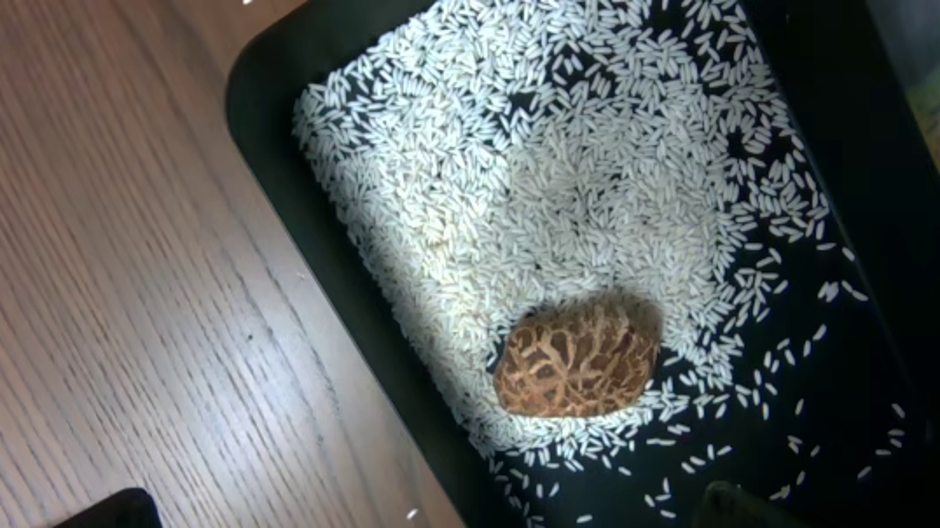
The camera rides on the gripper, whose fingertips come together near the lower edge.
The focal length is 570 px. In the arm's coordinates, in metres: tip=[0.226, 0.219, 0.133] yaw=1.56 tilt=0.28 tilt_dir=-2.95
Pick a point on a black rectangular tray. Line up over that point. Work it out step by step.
Black rectangular tray: pixel (914, 521)
Going straight down, the gripper lands at: (444, 338)
Gap right in the picture ≈ 0.188 m
Gap up in the picture ≈ -0.067 m
Picture right, in the arm's axes = (cos(yaw), sin(yaw)) = (cos(1.56), sin(1.56)) = (0.011, 1.000)
Picture up, in the arm's axes = (-sin(yaw), cos(yaw)) = (-1.000, 0.011)
Move = gap right · picture right + gap up · picture up = 0.188 · (0.011, 1.000) + (-0.067) · (-1.000, 0.011) = (0.069, 0.187) m
Target = tip + move = (0.226, 0.219) + (0.069, 0.187) = (0.295, 0.406) m
Length of the move = √(0.069² + 0.187²) = 0.199 m
Lined up to begin with (within 0.02 m)? 0.199 ≥ 0.02, so no
